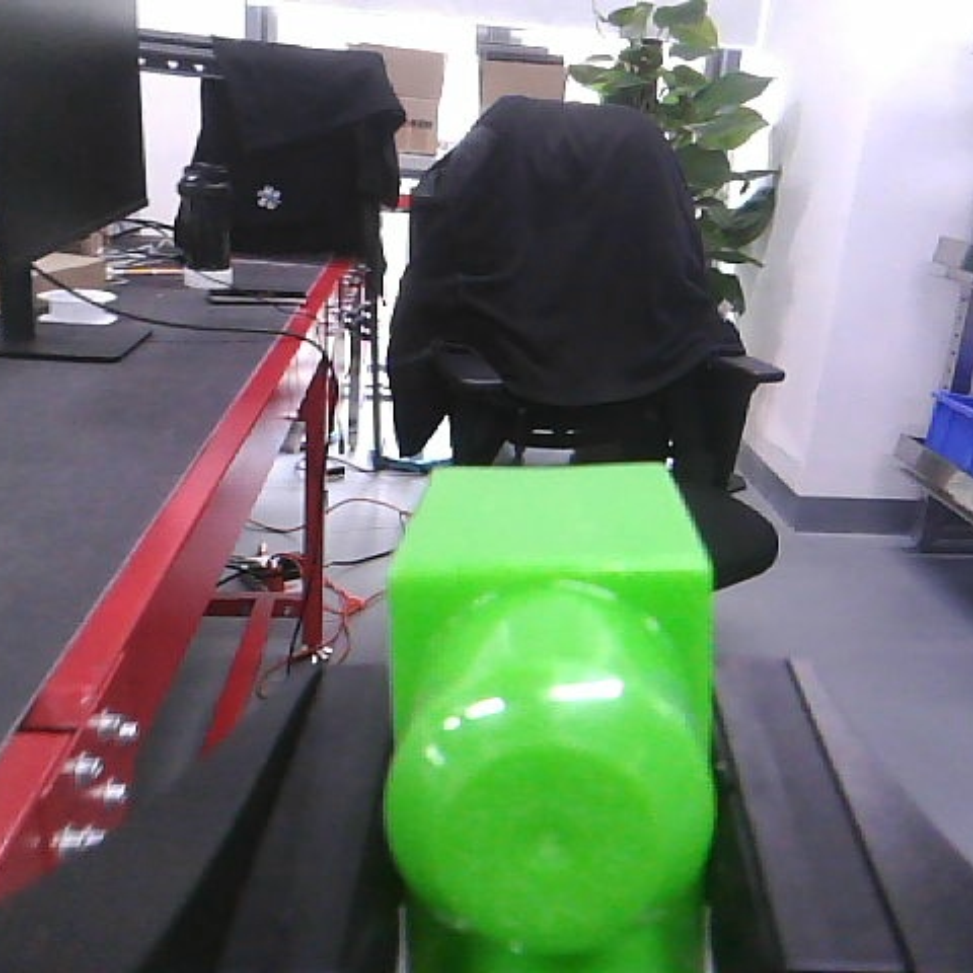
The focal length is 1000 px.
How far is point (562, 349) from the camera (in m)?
1.89
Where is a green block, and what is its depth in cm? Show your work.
Pixel: (546, 558)
Edges: (392, 717), (714, 717)
Size in the image = 714 − 392 = 322 px
True size ≈ 2.9 cm
Distance from the camera = focal length × true size / size in the image = 1000 × 2.9 / 322 = 9.0 cm
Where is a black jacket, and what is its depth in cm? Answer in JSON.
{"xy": [307, 122], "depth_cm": 199.7}
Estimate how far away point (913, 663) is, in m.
2.22
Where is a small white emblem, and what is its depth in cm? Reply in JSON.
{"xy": [268, 197], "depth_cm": 210.7}
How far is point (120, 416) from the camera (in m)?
1.10
